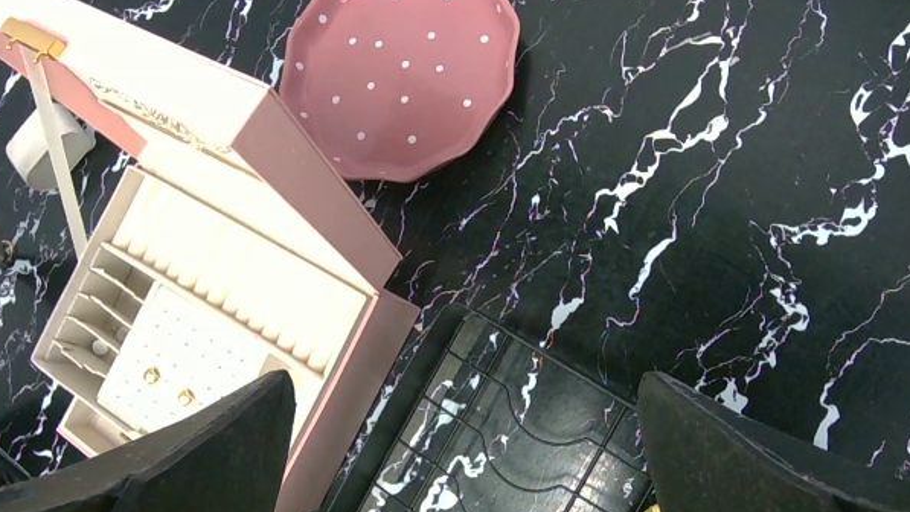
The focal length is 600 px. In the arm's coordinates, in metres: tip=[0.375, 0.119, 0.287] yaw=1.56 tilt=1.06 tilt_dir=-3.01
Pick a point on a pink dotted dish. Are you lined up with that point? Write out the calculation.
Pink dotted dish: at (401, 58)
Spot straight below the gripper: (573, 398)
Gap right in the image ≈ -0.122 m
Gap up in the image ≈ 0.267 m
Image right, in the arm's axes = (cos(yaw), sin(yaw)) = (cos(1.56), sin(1.56)) = (0.011, 1.000)
Image up, in the arm's axes = (-sin(yaw), cos(yaw)) = (-1.000, 0.011)
Move = gap right · image right + gap up · image up = -0.122 · (0.011, 1.000) + 0.267 · (-1.000, 0.011) = (-0.268, -0.119) m
Target = tip + move = (0.375, 0.119) + (-0.268, -0.119) = (0.107, 0.000) m
Length of the move = √((-0.268)² + (-0.119)²) = 0.293 m
Lined up (within 0.02 m)? 0.293 ≥ 0.02, so no
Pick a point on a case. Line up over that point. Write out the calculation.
Case: at (206, 299)
Spot straight below the gripper: (573, 398)
Gap right in the image ≈ -0.247 m
Gap up in the image ≈ 0.072 m
Image right, in the arm's axes = (cos(yaw), sin(yaw)) = (cos(1.56), sin(1.56)) = (0.011, 1.000)
Image up, in the arm's axes = (-sin(yaw), cos(yaw)) = (-1.000, 0.011)
Move = gap right · image right + gap up · image up = -0.247 · (0.011, 1.000) + 0.072 · (-1.000, 0.011) = (-0.075, -0.246) m
Target = tip + move = (0.375, 0.119) + (-0.075, -0.246) = (0.300, -0.127) m
Length of the move = √((-0.075)² + (-0.246)²) = 0.257 m
Lined up to begin with (within 0.02 m)? 0.257 ≥ 0.02, so no
